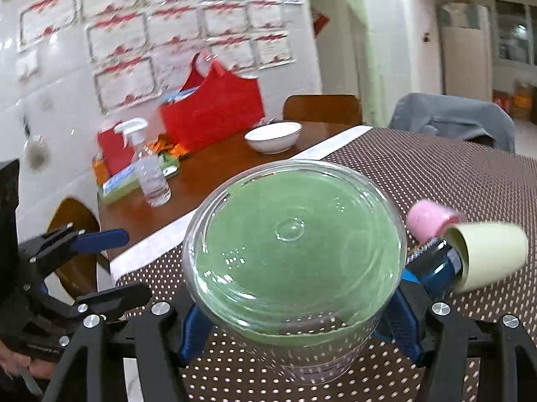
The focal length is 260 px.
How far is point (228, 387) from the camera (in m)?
0.20
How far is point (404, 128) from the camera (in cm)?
97.8
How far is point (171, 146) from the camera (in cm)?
90.9
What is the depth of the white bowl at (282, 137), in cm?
75.5
